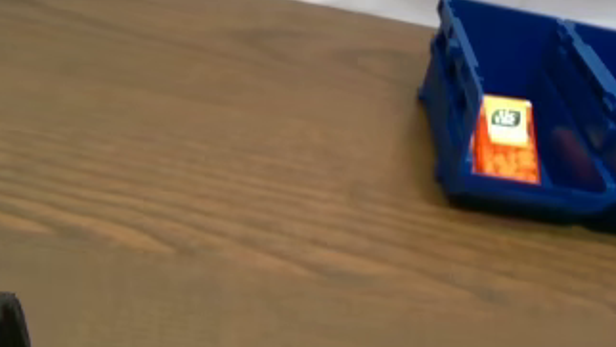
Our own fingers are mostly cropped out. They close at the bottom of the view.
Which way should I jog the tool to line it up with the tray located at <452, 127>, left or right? right
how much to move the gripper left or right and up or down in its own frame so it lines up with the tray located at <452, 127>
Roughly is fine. 7cm right and 12cm down
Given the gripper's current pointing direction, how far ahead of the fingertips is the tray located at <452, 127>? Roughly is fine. about 29cm
